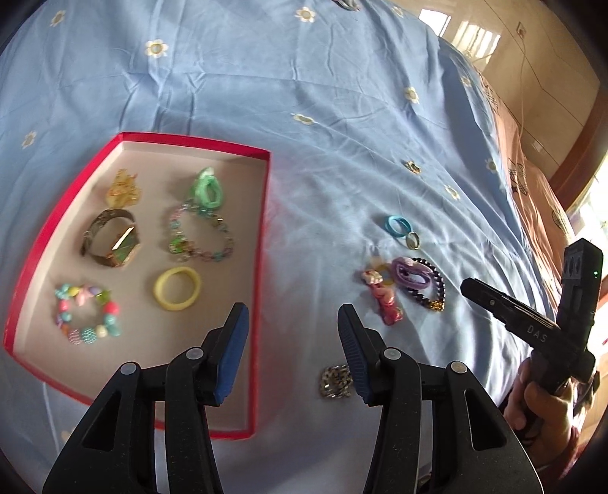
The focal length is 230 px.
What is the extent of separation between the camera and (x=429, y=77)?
0.45 m

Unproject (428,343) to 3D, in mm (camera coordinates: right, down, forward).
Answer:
(129, 89, 184)

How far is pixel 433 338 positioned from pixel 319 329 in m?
0.12

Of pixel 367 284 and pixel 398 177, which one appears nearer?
pixel 367 284

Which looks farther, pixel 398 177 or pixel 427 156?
pixel 427 156

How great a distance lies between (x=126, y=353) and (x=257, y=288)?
4.43 inches

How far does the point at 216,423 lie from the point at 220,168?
0.26m

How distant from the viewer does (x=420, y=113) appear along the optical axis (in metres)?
0.46

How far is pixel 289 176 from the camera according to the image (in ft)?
0.93

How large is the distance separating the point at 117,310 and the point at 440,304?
30.4 centimetres

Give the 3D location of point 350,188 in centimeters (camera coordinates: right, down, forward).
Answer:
(7.6, -8.0, 29.5)

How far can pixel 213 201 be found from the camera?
22.2cm

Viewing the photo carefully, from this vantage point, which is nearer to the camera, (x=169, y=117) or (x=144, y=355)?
(x=144, y=355)

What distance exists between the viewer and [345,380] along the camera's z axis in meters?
0.15

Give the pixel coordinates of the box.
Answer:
(258, 212)

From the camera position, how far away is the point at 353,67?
40.0 centimetres

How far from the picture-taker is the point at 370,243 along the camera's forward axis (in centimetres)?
25.1

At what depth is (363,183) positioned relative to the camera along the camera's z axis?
0.30 meters
